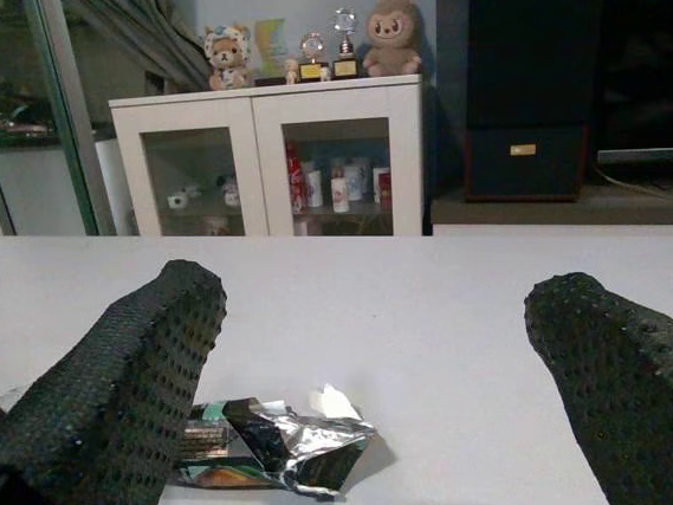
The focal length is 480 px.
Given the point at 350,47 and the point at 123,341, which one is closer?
the point at 123,341

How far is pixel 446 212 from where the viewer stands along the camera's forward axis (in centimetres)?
99.7

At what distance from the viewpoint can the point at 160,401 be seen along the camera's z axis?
0.07 meters

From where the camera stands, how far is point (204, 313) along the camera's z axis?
0.09 metres

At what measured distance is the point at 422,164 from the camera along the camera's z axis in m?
0.97

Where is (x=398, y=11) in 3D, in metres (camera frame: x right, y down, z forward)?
(0.144, -0.566, 1.097)

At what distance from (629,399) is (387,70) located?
3.834 feet

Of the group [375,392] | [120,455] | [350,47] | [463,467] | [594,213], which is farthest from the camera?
[350,47]

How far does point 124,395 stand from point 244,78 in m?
1.26

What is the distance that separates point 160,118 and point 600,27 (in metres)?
0.90

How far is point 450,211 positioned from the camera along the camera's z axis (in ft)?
3.27

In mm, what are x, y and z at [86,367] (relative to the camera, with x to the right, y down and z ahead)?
(-34, 15, 64)

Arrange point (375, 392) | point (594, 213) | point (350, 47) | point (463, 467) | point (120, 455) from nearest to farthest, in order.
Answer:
point (120, 455), point (463, 467), point (375, 392), point (594, 213), point (350, 47)

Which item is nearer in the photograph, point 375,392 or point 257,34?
point 375,392

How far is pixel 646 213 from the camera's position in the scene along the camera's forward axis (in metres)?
0.88

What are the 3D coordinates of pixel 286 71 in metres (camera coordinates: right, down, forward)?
(-0.125, -0.455, 1.185)

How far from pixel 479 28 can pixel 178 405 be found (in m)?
0.95

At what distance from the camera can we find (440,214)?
39.23 inches

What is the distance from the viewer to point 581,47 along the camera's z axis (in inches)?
32.59

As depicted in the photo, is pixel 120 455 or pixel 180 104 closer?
pixel 120 455

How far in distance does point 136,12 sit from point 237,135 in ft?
1.71

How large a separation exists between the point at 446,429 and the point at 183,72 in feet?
4.22

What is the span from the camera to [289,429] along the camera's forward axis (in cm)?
23.3
